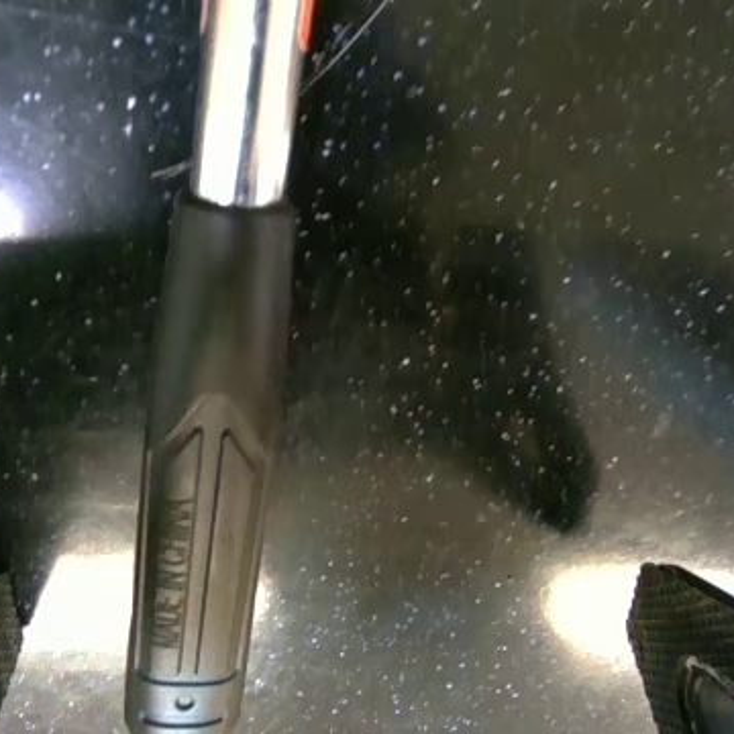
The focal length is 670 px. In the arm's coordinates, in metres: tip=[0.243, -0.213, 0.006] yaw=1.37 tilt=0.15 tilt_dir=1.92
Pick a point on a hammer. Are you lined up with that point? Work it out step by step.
Hammer: pixel (217, 410)
Spot straight below the gripper: (316, 518)
Error right in the picture ≈ -0.015 m
Error up in the picture ≈ 0.029 m
Picture right, in the arm's axes = (cos(yaw), sin(yaw)) = (cos(1.37), sin(1.37)) = (0.199, 0.980)
Picture up, in the arm's axes = (-sin(yaw), cos(yaw)) = (-0.980, 0.199)
Move = error right × picture right + error up × picture up = -0.015 × (0.199, 0.980) + 0.029 × (-0.980, 0.199) = (-0.031, -0.009) m
New position = tip + move = (0.243, -0.213) + (-0.031, -0.009) = (0.212, -0.222) m
Length of the move = √((-0.031)² + (-0.009)²) = 0.032 m
Lined up (within 0.02 m)? 0.032 ≥ 0.02, so no
